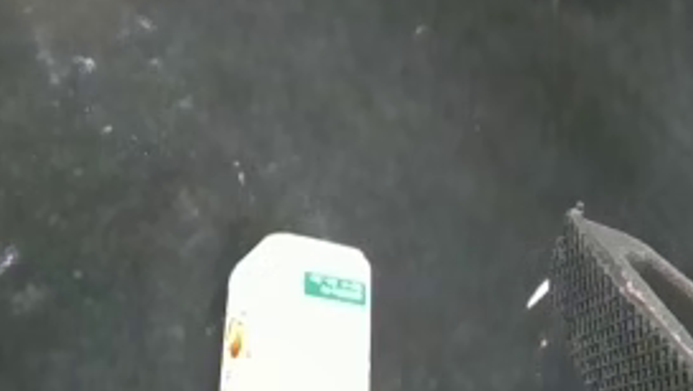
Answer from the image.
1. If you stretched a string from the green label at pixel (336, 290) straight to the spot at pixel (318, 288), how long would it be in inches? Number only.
0.3
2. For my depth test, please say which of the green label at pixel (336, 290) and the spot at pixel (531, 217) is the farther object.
spot at pixel (531, 217)
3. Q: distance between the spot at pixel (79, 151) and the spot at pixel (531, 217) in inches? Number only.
8.3
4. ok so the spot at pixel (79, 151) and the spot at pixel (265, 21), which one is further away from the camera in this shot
spot at pixel (265, 21)
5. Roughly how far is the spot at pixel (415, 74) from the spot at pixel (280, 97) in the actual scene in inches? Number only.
2.9
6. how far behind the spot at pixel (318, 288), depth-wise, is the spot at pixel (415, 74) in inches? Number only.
4.8
